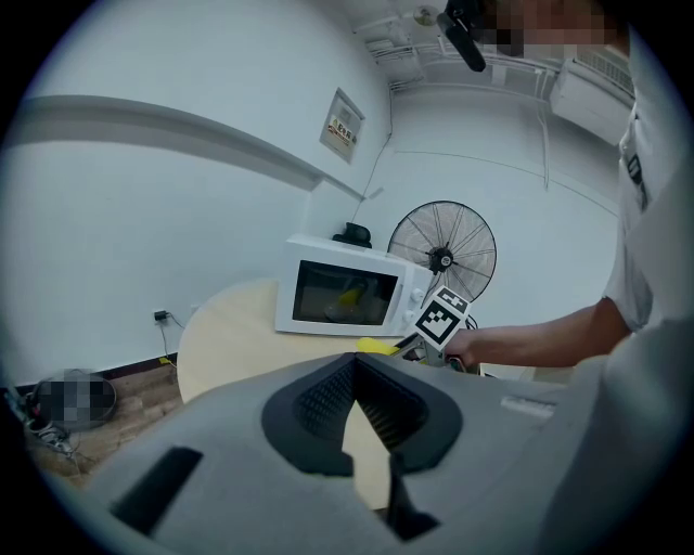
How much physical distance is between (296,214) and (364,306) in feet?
3.768

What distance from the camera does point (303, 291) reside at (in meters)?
0.403

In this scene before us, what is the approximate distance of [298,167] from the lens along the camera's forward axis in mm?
1128

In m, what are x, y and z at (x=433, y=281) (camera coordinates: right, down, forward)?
(0.623, 0.048, 1.154)

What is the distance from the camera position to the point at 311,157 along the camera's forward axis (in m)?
1.045

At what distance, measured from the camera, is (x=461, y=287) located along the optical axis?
3.385ft

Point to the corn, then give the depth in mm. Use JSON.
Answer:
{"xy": [378, 348], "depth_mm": 332}

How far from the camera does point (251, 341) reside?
1.187ft

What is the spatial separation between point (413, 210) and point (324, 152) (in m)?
0.835

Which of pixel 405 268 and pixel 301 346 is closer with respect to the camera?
pixel 301 346

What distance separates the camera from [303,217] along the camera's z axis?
1368 millimetres

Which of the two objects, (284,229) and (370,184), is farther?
(370,184)

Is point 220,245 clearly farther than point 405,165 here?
No

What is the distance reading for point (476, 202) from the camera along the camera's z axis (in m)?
1.259

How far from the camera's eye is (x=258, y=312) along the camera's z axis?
490mm

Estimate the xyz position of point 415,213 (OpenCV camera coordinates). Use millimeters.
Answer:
(441, -417, 1021)

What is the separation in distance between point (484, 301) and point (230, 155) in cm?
230.2

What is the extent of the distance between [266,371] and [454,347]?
0.367 metres
